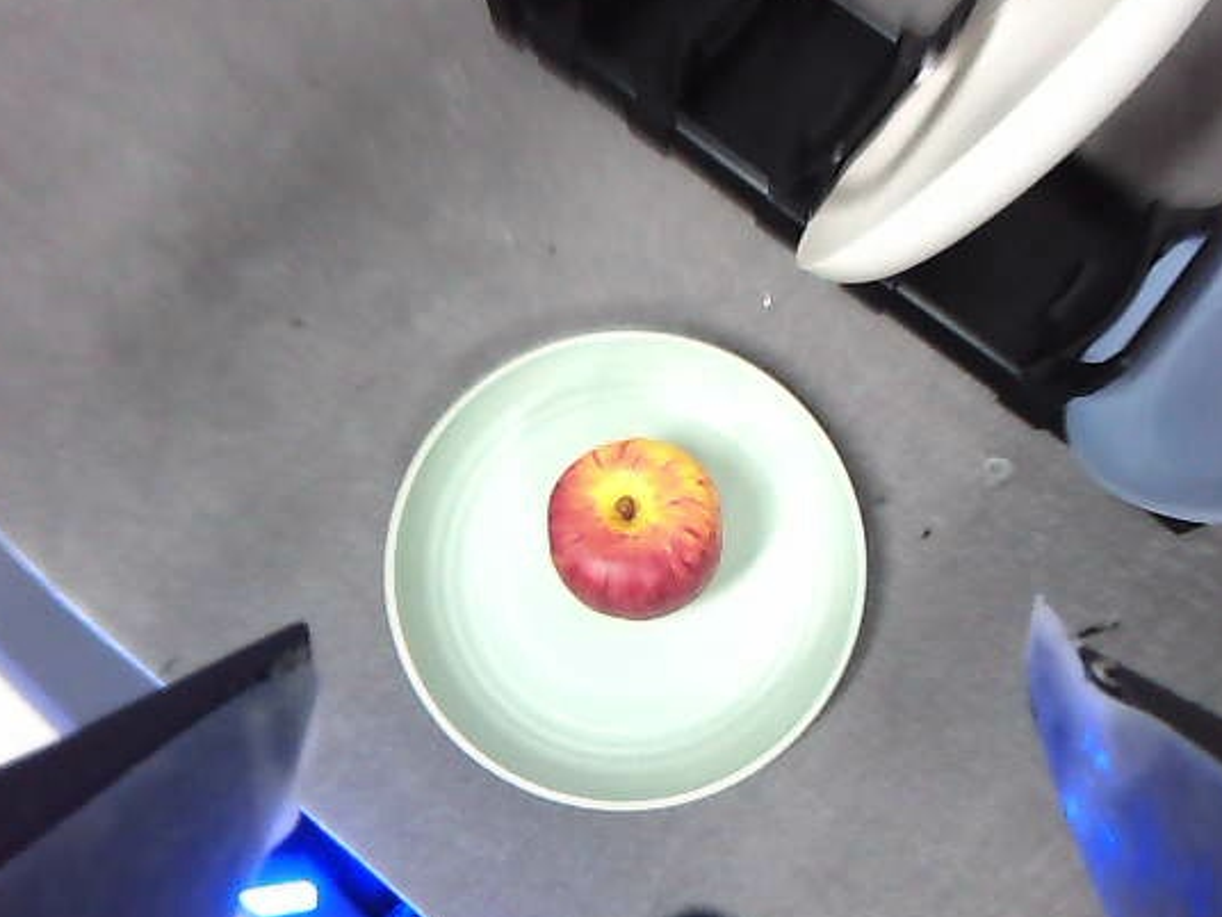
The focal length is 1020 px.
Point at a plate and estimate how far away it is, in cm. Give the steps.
Location: (598, 710)
Opposite edges: (386, 570), (865, 570)
Size in pixels = 865 - 386 = 479 px
Actual size ≈ 19.8 cm
Depth = focal length · actual size / size in pixels = 1020 · 19.8 / 479 = 42.2 cm
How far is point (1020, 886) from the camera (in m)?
0.42
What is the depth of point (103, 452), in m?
0.46
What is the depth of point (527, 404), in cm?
45.0
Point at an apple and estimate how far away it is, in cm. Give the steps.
Location: (632, 505)
Opposite edges: (634, 439), (634, 617)
Size in pixels = 617 - 439 = 178 px
Actual size ≈ 6.8 cm
Depth = focal length · actual size / size in pixels = 1020 · 6.8 / 178 = 39.0 cm
